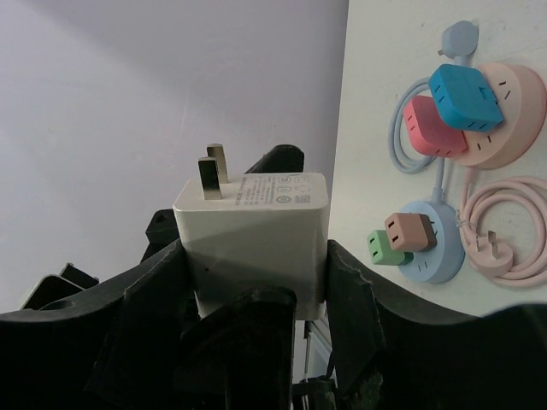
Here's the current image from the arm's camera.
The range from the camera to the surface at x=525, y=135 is 30 cm.
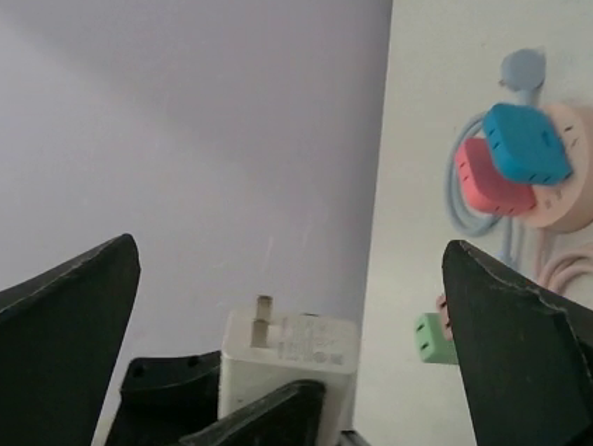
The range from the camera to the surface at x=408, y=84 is 76 cm.
